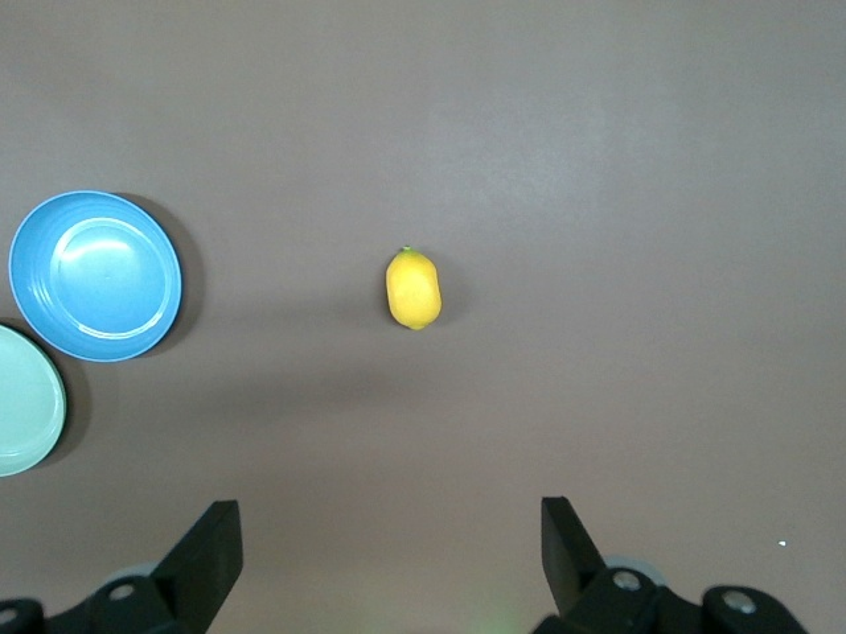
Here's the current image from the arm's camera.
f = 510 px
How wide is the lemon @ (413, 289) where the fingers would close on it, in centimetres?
Roughly 5.8 cm
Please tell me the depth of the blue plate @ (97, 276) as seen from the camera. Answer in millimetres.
Roughly 600 mm
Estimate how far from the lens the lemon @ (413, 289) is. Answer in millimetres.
Roughly 548 mm
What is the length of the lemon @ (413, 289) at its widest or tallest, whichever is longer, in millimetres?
Roughly 93 mm
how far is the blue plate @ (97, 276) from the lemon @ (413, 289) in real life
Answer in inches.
Roughly 14.9 in
